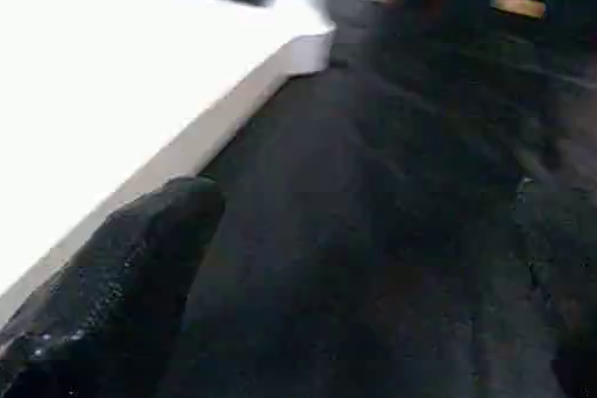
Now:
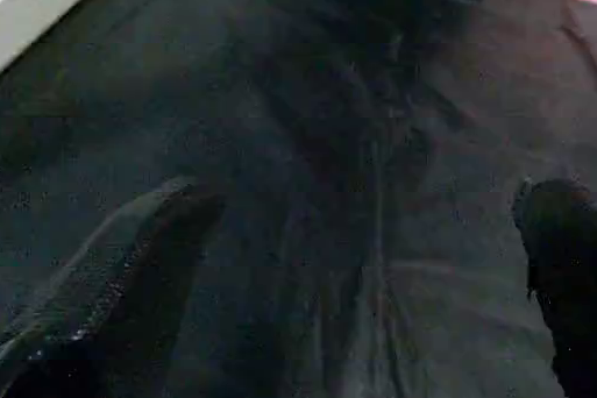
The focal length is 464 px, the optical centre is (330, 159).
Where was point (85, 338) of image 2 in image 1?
on the gripper
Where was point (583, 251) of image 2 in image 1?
on the gripper
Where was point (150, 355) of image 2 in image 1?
on the gripper
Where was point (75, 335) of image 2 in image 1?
on the gripper
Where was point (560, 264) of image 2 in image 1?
on the gripper
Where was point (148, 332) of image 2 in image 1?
on the gripper
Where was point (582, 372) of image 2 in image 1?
on the gripper
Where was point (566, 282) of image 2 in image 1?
on the gripper
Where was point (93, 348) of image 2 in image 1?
on the gripper
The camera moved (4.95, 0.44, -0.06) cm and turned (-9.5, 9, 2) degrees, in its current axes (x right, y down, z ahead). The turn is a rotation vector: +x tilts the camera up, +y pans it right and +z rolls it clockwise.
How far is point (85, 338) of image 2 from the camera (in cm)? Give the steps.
Same point in image 1: it moves with the camera, so can't triangulate
Depth ~ 6.2 cm
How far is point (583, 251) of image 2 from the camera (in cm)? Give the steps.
Same point in image 1: it moves with the camera, so can't triangulate
Depth ~ 7.5 cm
